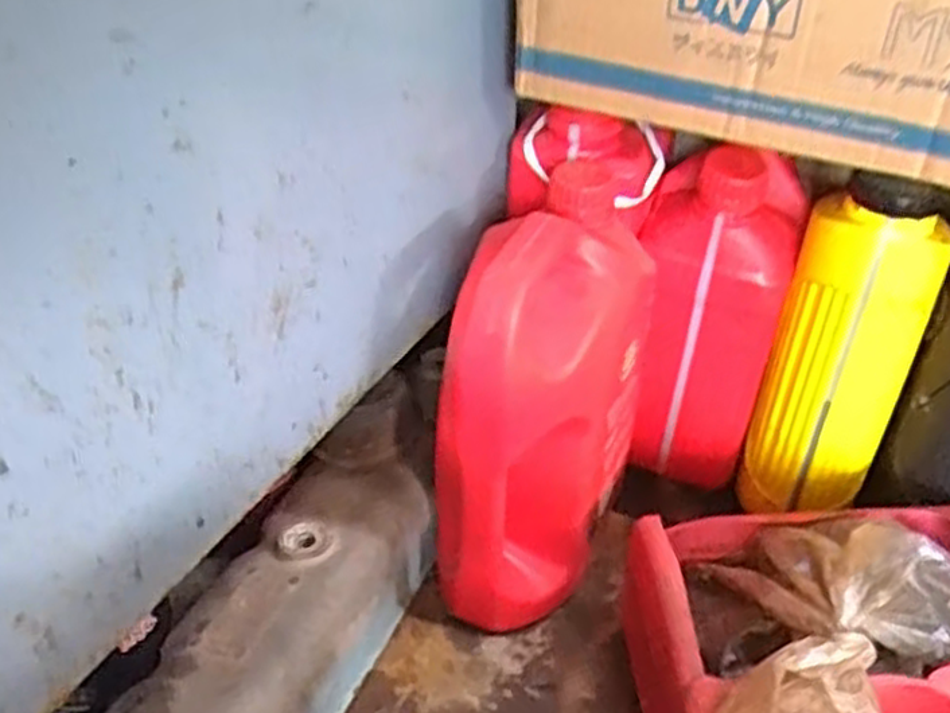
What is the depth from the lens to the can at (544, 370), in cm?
66.3
